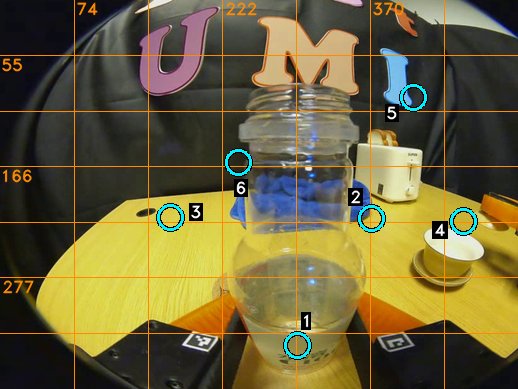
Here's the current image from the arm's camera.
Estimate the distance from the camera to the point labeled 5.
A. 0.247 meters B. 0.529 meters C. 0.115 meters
B.
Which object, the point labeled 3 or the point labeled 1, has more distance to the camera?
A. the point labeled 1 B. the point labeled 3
B.
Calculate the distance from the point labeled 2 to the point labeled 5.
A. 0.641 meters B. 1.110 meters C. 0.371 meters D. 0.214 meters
A.
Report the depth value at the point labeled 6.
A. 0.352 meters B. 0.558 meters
B.
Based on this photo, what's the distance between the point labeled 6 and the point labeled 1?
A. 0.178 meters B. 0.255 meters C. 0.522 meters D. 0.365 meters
C.
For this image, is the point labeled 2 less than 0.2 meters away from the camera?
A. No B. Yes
A.
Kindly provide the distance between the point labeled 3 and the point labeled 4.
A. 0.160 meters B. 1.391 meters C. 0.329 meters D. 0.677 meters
D.
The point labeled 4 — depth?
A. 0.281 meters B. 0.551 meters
A.
